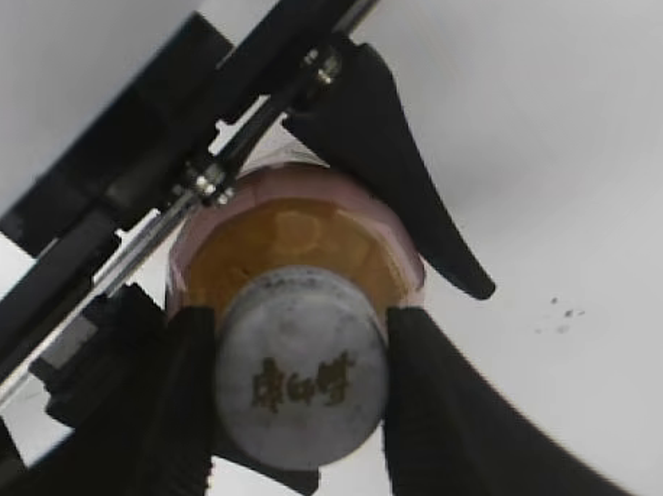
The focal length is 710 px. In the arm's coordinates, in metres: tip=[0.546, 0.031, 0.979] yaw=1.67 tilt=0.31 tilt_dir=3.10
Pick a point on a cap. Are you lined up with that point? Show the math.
Cap: pixel (300, 379)
Where the gripper would land: (303, 363)
Error right in the image ≈ -0.001 m
Error up in the image ≈ 0.001 m
Image right, in the arm's axes = (cos(yaw), sin(yaw)) = (cos(1.67), sin(1.67)) = (-0.099, 0.995)
Image up, in the arm's axes = (-sin(yaw), cos(yaw)) = (-0.995, -0.099)
Move = error right × image right + error up × image up = -0.001 × (-0.099, 0.995) + 0.001 × (-0.995, -0.099) = (-0.001, -0.001) m
Goal = tip + move = (0.546, 0.031) + (-0.001, -0.001) = (0.545, 0.030) m
Distance to move = √((-0.001)² + (-0.001)²) = 0.001 m
Lined up (within 0.02 m)? 0.001 < 0.02, so yes
